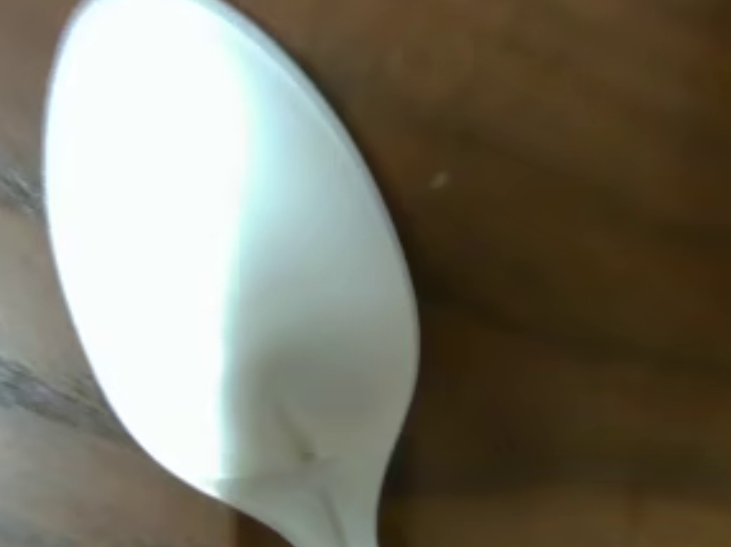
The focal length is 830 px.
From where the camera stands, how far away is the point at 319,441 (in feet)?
0.33

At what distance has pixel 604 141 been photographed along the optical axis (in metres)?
0.10

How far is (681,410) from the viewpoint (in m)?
0.11

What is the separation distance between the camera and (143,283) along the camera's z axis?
0.09m

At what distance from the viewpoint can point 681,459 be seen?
109 mm

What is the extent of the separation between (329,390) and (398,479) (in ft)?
0.05

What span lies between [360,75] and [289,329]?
0.03 metres

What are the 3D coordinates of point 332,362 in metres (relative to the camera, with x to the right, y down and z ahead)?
(-0.004, 0.011, 0.098)

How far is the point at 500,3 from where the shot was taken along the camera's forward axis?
0.313ft

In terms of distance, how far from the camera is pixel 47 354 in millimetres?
97

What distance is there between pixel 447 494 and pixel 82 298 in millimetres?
51

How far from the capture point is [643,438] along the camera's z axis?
0.11 meters

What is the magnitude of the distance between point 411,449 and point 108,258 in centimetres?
4.4

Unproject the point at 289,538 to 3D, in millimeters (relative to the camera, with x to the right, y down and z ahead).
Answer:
(-10, 33, 102)

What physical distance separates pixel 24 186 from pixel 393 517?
60mm

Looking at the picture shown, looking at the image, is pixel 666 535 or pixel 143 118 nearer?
pixel 143 118

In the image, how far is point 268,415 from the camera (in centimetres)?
9.9

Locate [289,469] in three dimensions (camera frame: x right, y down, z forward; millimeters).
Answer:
(-9, 24, 101)
